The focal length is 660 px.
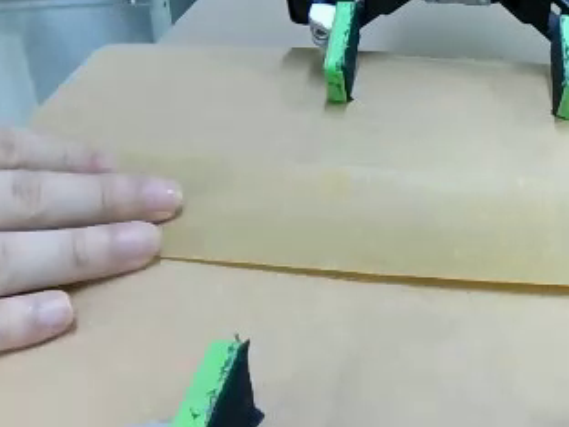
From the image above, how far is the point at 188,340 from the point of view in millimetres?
176

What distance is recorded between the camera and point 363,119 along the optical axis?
0.840 feet

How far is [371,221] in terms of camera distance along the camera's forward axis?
20.8cm

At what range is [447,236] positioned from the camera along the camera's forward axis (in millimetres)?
198

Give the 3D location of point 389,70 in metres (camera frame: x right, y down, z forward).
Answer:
(0.047, -0.065, 0.292)

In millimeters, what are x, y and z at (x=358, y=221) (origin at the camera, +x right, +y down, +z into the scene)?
(23, 3, 209)

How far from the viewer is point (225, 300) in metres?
0.187

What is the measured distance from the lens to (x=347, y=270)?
0.192m

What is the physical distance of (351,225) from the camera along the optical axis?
8.19 inches

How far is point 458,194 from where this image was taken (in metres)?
0.214

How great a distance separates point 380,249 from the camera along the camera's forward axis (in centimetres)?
19.6
